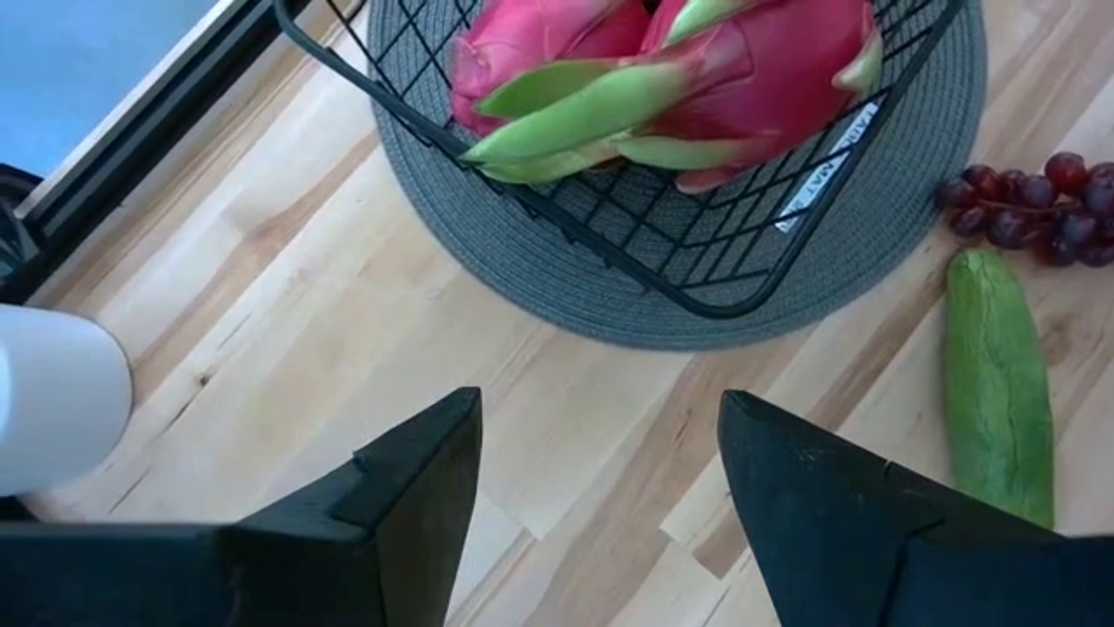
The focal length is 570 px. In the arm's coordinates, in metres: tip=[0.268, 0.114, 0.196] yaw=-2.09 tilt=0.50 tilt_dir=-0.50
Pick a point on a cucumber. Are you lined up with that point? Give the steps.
Cucumber: at (996, 373)
Where the gripper would land: (585, 409)
Offset right in the picture ≈ 0.207 m
Offset up in the picture ≈ 0.016 m
Picture right, in the arm's axes = (cos(yaw), sin(yaw)) = (cos(-2.09), sin(-2.09)) = (-0.496, -0.868)
Picture up, in the arm's axes = (-sin(yaw), cos(yaw)) = (0.868, -0.496)
Move = offset right × picture right + offset up × picture up = 0.207 × (-0.496, -0.868) + 0.016 × (0.868, -0.496) = (-0.089, -0.188) m
Target = tip + move = (0.268, 0.114) + (-0.089, -0.188) = (0.179, -0.074) m
Distance to move = √((-0.089)² + (-0.188)²) = 0.208 m
Lined up (within 0.02 m)? 0.208 ≥ 0.02, so no
